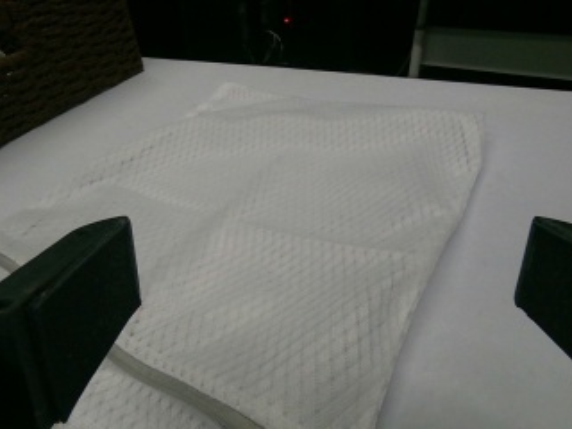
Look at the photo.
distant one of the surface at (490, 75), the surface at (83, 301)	The surface at (490, 75).
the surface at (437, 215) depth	24.6 cm.
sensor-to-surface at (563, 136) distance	30.9 cm.
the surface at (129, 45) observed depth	48.1 cm.
